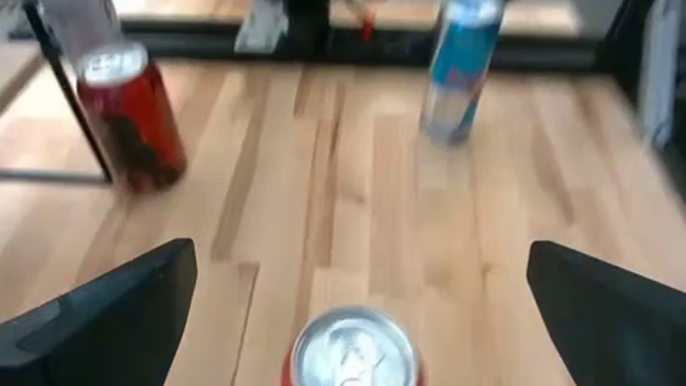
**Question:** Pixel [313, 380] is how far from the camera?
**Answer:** Approximately 19.8 centimetres.

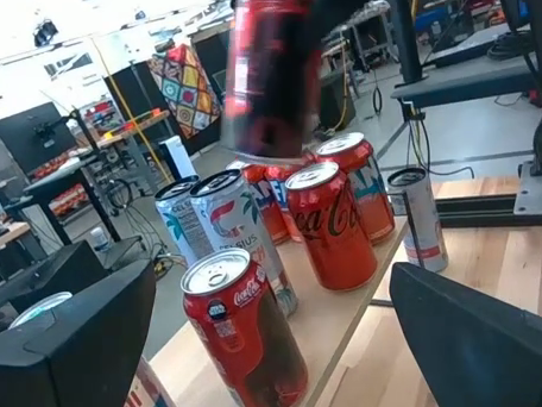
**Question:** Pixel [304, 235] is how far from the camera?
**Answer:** Approximately 38.8 centimetres.

